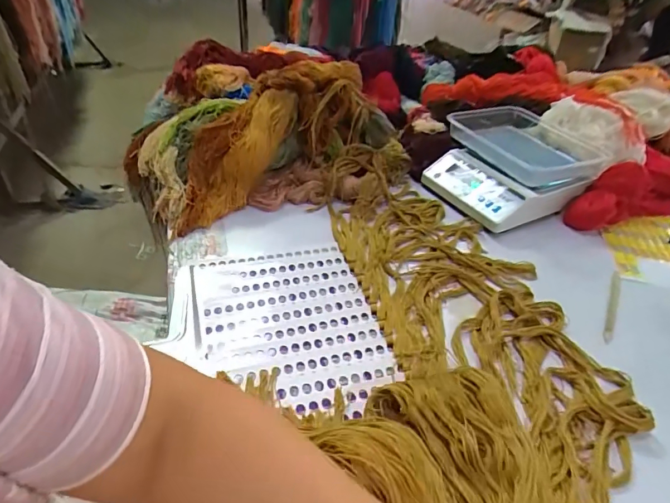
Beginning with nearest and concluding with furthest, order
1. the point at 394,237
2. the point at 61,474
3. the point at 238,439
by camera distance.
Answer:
the point at 61,474
the point at 238,439
the point at 394,237

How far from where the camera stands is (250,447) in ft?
0.91

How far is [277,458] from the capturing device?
0.28m

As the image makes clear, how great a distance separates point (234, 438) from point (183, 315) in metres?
0.34

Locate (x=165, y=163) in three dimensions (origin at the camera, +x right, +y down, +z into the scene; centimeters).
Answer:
(-28.1, -14.7, 71.5)

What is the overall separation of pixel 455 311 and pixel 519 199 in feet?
0.80

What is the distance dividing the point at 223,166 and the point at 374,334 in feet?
1.26

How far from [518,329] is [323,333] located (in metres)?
0.24

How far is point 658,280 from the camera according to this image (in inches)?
24.54

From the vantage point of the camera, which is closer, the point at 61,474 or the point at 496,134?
the point at 61,474

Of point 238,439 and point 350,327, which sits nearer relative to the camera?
point 238,439

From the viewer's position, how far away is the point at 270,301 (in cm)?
55.1

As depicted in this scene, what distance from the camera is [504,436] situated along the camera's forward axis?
1.226 ft

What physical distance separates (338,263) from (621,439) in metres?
0.37

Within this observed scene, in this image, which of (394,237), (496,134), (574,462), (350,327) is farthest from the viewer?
(496,134)

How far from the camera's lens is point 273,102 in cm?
73.4

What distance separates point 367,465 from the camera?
319 millimetres

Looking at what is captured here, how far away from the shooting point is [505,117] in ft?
2.73

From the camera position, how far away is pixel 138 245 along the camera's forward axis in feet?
5.00

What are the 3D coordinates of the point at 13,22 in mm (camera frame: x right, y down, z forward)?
(-1070, -762, 1432)

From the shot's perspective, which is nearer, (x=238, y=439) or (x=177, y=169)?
(x=238, y=439)

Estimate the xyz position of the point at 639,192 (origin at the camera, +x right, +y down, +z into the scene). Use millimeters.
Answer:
(504, -98, 712)

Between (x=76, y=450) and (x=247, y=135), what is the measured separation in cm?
54.3
